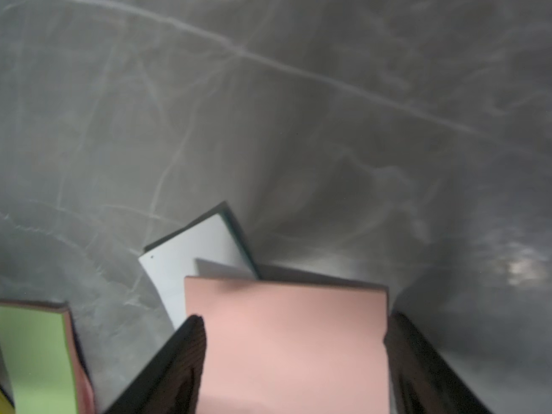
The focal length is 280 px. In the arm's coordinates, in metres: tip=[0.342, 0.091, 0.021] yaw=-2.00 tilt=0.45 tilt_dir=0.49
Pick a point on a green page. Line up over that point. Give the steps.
Green page: at (31, 330)
Spot straight below the gripper: (299, 311)
Offset right in the picture ≈ -0.167 m
Offset up in the picture ≈ -0.054 m
Picture right, in the arm's axes = (cos(yaw), sin(yaw)) = (cos(-2.00), sin(-2.00)) = (-0.416, -0.909)
Picture up, in the arm's axes = (-sin(yaw), cos(yaw)) = (0.909, -0.416)
Move = offset right * picture right + offset up * picture up = -0.167 * (-0.416, -0.909) + (-0.054) * (0.909, -0.416) = (0.020, 0.174) m
Goal = tip + move = (0.342, 0.091) + (0.020, 0.174) = (0.362, 0.265) m
Length of the move = sqrt(0.020^2 + 0.174^2) = 0.175 m
Already lined up (within 0.02 m)? 0.175 >= 0.02, so no
